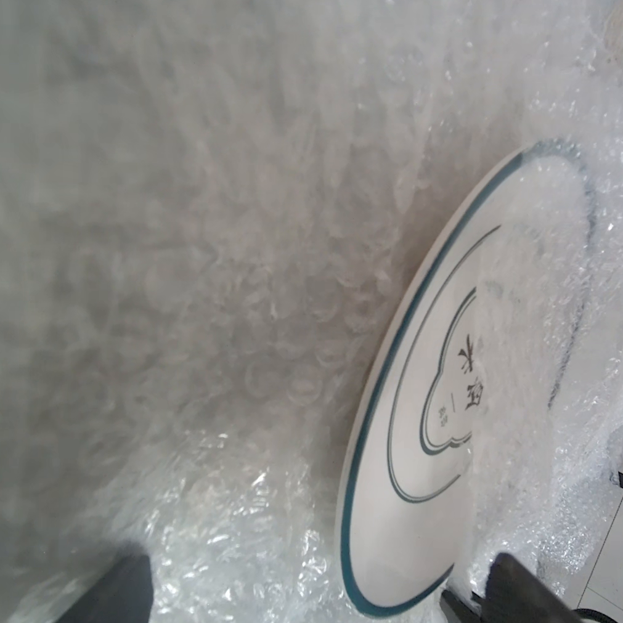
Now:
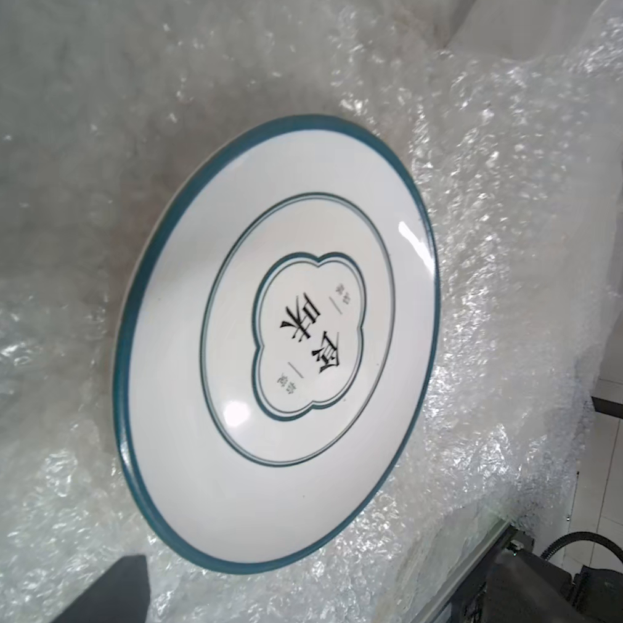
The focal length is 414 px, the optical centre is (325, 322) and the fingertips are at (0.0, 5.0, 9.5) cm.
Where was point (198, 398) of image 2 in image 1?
[387, 417]
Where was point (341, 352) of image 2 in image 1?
[483, 392]
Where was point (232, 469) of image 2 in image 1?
[383, 499]
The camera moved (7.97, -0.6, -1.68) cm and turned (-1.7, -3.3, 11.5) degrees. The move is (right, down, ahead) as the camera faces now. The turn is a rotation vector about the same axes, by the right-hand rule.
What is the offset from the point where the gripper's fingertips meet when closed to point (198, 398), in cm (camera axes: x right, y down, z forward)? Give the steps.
Match in image 1: (387, 417)
Lens distortion: small
Corrected for the turn = (387, 417) rotated by (1.7, 3.3, -11.5) degrees = (428, 389)
Disparity in x = 428 - 198 = 230 px
Pixels from centre = 428 - 325 = 103 px
Depth = (focal length * move right - pixels from centre * move ahead) / disparity = (414 * 7.97 - 103 * (-1.68)) / 230 = (3299.58 - (-173.04)) / 230 = 3472.62 / 230 = 15.1 cm
Right of the camera: about -4.6 cm
Down from the camera: about 2.6 cm
Offset = (right, down, depth) - fingertips = (-4.6, 2.6, 15.1) - (0.0, 5.0, 9.5) = (-4.6, -2.4, 5.6) cm
Between the fingers? no
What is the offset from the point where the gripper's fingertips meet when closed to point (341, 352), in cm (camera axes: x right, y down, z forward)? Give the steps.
Match in image 1: (483, 392)
Lens distortion: small
Corrected for the turn = (483, 392) rotated by (1.7, 3.3, -11.5) degrees = (520, 345)
Disparity in x = 520 - 341 = 179 px
Pixels from centre = 520 - 325 = 195 px
Depth = (focal length * move right - pixels from centre * move ahead) / disparity = (414 * 7.97 - 195 * (-1.68)) / 179 = (3299.58 - (-327.6)) / 179 = 3627.18 / 179 = 20.3 cm
Right of the camera = (x - centre x) * depth / focal length = (341 - 325) * 20.3 / 414 = 0.8 cm
Down from the camera = (y - centre y) * depth / focal length = (352 - 322) * 20.3 / 414 = 1.5 cm
Offset = (right, down, depth) - fingertips = (0.8, 1.5, 20.3) - (0.0, 5.0, 9.5) = (0.8, -3.5, 10.8) cm
Between the fingers? no
